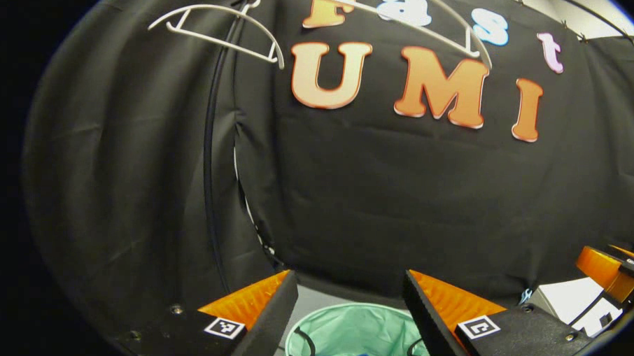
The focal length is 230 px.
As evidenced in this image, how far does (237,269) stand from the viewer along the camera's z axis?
1.034 metres

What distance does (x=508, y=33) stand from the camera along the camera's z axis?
0.516 m

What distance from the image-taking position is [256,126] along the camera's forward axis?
1005 mm

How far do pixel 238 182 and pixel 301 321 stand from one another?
0.849 metres

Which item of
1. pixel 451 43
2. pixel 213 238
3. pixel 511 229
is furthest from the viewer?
pixel 511 229

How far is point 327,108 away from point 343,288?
1120mm

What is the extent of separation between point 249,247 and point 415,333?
0.937m

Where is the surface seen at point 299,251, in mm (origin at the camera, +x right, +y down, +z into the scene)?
(-107, 465, 1193)

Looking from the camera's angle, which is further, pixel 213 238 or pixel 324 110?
pixel 324 110

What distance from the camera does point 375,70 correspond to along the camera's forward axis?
29.99 inches

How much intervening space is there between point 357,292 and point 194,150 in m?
1.193

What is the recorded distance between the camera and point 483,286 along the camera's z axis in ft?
2.921

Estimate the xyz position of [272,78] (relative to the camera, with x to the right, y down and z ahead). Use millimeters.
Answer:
(-219, -506, 916)

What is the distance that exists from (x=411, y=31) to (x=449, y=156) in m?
0.623

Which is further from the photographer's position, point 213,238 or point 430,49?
point 430,49

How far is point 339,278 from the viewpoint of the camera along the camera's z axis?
1167 millimetres

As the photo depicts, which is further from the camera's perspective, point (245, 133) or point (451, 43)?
point (245, 133)

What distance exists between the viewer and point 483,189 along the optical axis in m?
0.775

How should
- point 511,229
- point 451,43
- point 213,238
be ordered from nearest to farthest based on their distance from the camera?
point 213,238 < point 451,43 < point 511,229

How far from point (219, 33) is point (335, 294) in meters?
1.616

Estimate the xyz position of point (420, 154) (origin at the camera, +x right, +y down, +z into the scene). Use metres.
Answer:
(0.410, -0.105, 0.821)

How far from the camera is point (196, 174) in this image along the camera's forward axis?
82.7 centimetres

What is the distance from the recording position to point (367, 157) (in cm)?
89.0
